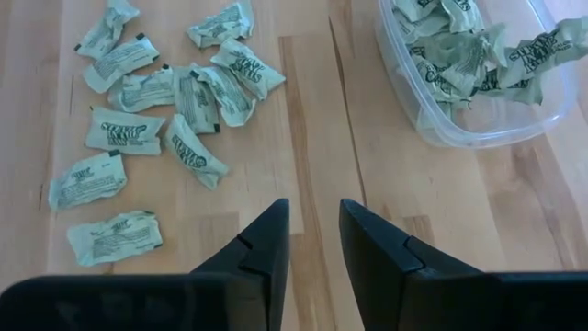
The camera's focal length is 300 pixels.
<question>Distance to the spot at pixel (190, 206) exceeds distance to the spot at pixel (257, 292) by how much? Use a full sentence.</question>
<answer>The extra depth of the spot at pixel (190, 206) over the spot at pixel (257, 292) is 6.3 inches.</answer>
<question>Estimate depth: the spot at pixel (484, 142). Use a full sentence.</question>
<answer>The depth of the spot at pixel (484, 142) is 6.9 inches.</answer>
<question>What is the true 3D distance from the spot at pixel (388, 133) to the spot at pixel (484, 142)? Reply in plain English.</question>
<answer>Straight-line distance, the spot at pixel (388, 133) to the spot at pixel (484, 142): 2.4 inches.</answer>
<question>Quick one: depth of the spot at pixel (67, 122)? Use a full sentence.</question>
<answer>From the viewpoint of this photo, the spot at pixel (67, 122) is 8.8 inches away.</answer>
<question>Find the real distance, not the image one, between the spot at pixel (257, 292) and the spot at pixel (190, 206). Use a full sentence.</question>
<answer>The spot at pixel (257, 292) and the spot at pixel (190, 206) are 6.8 inches apart.</answer>
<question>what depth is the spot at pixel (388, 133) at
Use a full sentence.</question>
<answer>Judging by eye, the spot at pixel (388, 133) is 8.6 inches from the camera.</answer>
